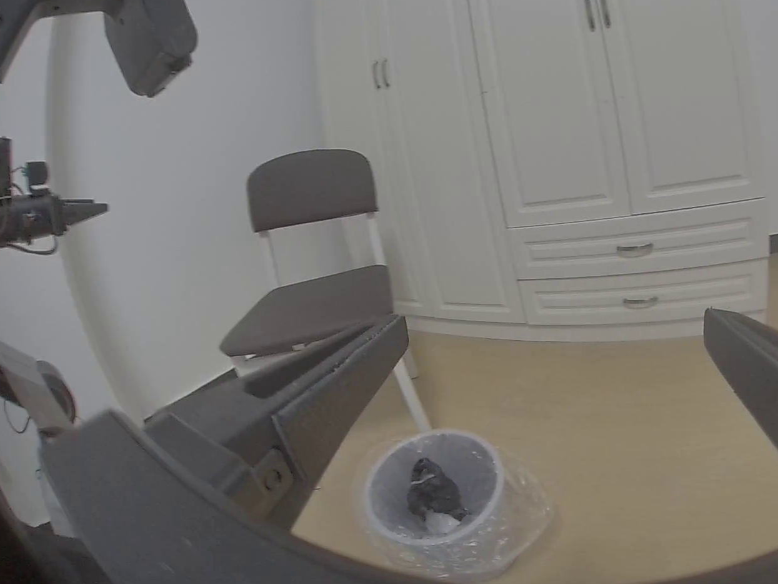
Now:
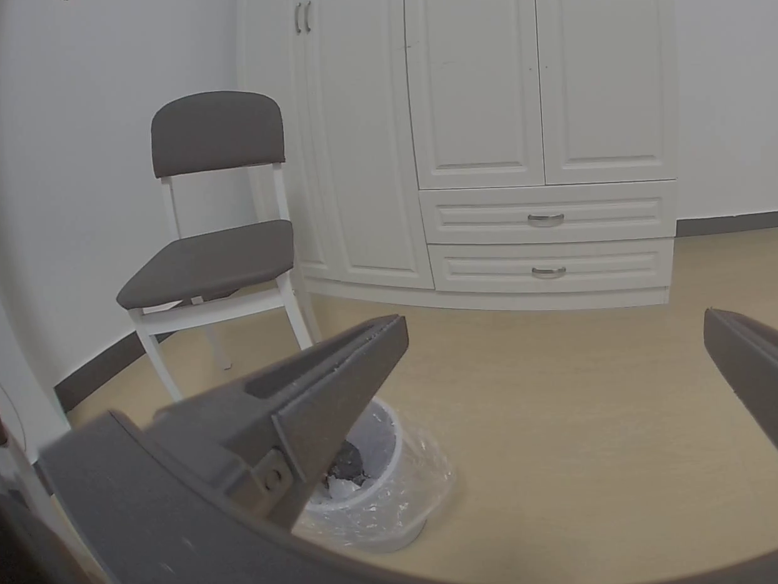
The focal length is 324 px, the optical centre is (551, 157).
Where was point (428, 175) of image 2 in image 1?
[515, 213]
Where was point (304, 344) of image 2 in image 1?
[404, 383]
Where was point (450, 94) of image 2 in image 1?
[529, 134]
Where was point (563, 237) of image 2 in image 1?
[653, 266]
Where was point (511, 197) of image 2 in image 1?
[598, 230]
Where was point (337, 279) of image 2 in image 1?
[431, 315]
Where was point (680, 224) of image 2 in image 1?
[773, 239]
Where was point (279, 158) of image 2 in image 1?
[372, 208]
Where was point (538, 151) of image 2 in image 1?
[622, 182]
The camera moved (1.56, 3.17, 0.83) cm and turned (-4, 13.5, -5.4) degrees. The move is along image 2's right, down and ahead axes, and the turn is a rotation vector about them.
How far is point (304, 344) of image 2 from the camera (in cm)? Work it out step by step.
Same point in image 1: (404, 383)
Lens distortion: too large to triangulate
Depth ≈ 50.7 cm
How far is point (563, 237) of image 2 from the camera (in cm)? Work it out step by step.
Same point in image 1: (653, 266)
Lens distortion: small
Without the rotation = (653, 266) rotated by (4, -13.5, 5.4) degrees = (563, 243)
Parallax in y = 243 - 237 = 6 px, too small to triangulate
Depth ≈ 97.2 cm
